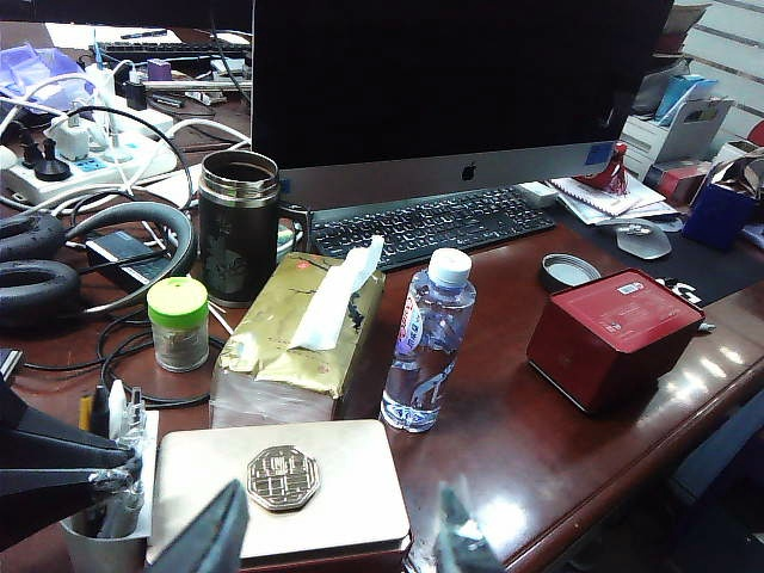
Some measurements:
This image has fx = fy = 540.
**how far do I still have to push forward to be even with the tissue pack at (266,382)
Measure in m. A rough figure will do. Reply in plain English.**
Still 0.25m.

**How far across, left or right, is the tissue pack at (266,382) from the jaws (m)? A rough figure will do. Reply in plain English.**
About 0.09m left.

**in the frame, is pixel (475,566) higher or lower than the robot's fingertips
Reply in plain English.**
In the frame, pixel (475,566) appears lower than the robot's fingertips.

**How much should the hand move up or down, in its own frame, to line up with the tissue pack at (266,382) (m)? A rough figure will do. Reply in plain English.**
It's 0.20m down in the gripper's frame.

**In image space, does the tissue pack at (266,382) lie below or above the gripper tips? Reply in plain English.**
The tissue pack at (266,382) appears above the gripper tips in the photo.

